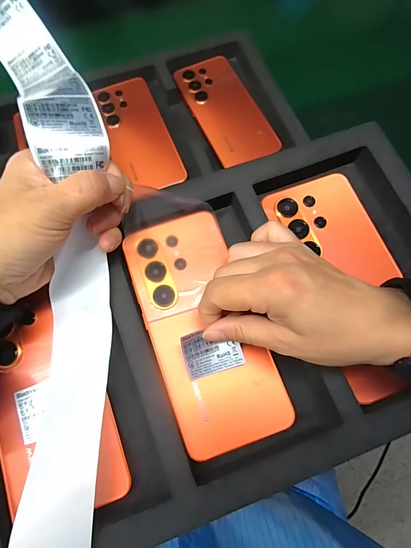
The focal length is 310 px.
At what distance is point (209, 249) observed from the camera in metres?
0.246

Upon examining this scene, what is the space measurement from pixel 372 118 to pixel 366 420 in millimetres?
424

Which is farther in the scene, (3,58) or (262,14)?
(262,14)

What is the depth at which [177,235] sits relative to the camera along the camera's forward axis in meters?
0.248

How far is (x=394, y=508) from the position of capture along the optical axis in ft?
3.079

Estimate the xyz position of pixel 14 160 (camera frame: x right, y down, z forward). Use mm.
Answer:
(-111, -66, 180)

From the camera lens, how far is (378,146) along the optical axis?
0.266 meters

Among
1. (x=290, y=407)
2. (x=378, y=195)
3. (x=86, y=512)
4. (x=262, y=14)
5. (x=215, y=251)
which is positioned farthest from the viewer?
(x=262, y=14)

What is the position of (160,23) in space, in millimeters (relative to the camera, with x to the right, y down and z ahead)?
(-244, -1322, 1730)

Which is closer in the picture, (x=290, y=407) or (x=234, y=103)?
(x=290, y=407)

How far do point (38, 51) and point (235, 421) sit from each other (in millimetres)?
316

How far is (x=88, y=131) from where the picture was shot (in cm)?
18.7

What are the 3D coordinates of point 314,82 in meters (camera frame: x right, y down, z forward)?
(0.581, -1.027, 1.791)

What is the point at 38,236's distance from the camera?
16.4 cm

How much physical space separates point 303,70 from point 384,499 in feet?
6.505

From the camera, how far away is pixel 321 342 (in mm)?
173

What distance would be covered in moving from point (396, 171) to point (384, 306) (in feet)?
0.458

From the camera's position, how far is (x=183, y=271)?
9.44 inches

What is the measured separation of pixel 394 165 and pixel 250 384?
0.205 m

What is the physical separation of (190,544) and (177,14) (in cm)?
216.9

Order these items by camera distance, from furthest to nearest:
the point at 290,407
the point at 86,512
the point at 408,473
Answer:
the point at 408,473, the point at 290,407, the point at 86,512

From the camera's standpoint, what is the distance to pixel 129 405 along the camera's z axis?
217 millimetres

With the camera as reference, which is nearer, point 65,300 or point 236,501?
point 236,501
